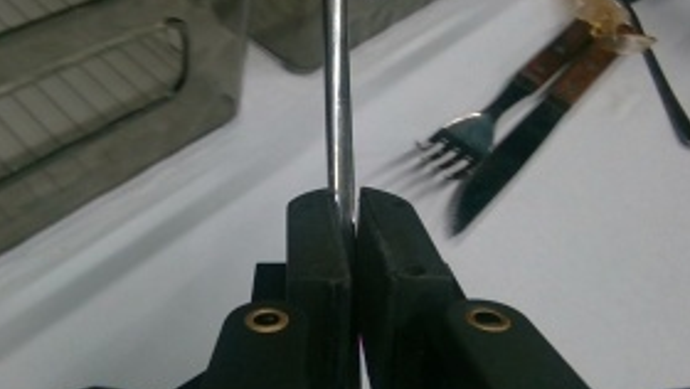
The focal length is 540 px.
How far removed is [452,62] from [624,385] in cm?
17.0

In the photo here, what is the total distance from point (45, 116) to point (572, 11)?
12.19 inches

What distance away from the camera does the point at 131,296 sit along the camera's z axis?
0.555ft

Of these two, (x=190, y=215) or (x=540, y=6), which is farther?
(x=540, y=6)

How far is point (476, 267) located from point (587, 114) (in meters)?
0.126

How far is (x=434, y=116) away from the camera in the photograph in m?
0.258

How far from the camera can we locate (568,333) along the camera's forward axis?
200mm

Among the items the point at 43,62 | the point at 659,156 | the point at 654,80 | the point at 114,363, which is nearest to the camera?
the point at 43,62

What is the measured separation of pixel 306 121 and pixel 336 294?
6.49 inches

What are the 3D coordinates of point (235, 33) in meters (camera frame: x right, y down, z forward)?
(-0.039, -0.058, 0.188)

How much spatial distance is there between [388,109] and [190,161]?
96mm

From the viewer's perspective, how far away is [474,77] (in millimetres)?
284

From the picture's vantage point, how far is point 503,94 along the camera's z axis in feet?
0.895

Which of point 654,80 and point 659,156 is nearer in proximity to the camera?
point 659,156

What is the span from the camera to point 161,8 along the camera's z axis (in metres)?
0.153

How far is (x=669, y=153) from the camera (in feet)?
0.918

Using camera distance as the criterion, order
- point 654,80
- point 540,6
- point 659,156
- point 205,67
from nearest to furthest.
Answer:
point 205,67 → point 659,156 → point 654,80 → point 540,6

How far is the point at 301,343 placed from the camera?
0.068m

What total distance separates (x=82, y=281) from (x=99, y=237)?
0.70 inches

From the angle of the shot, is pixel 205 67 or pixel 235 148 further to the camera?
pixel 235 148

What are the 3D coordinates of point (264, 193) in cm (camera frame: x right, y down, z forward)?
(-3.2, -0.1, 20.8)

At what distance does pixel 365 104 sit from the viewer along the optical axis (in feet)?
0.827

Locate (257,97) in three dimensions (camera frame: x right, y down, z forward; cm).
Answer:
(-4.0, -4.4, 23.9)
